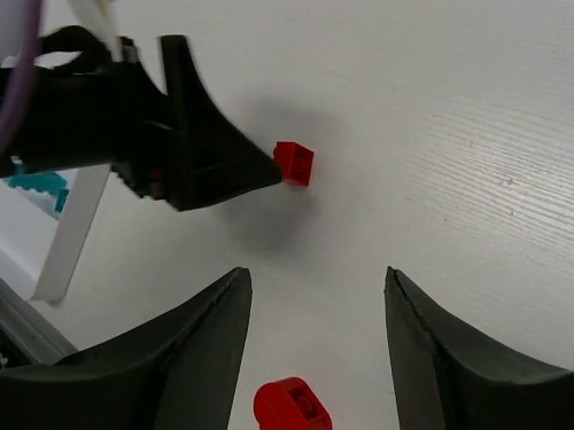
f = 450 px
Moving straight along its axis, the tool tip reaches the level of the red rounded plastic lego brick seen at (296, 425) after 1.7 cm.
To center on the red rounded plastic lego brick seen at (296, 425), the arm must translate left.
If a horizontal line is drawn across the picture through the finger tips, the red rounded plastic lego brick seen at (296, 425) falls below it.
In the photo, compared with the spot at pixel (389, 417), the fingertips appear higher.
